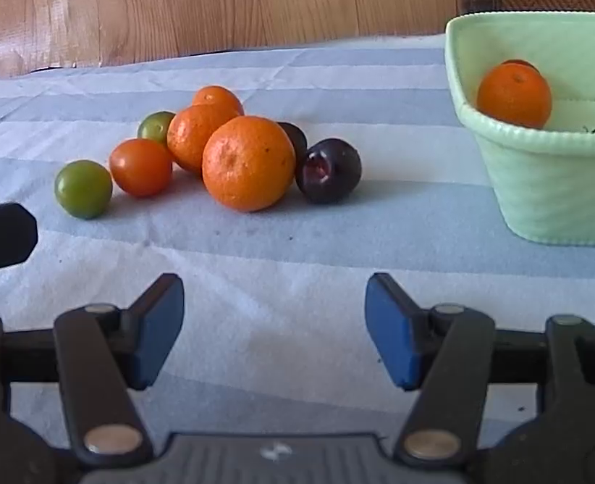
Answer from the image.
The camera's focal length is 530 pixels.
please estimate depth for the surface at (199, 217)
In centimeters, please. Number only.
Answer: 23.7
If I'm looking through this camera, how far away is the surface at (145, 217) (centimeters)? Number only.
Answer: 24.3
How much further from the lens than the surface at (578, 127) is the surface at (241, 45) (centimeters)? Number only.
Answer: 22.4
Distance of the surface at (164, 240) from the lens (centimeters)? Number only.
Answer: 22.7
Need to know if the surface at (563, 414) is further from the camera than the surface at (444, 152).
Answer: No
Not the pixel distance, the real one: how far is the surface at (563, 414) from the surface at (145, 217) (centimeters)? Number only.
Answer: 21.2
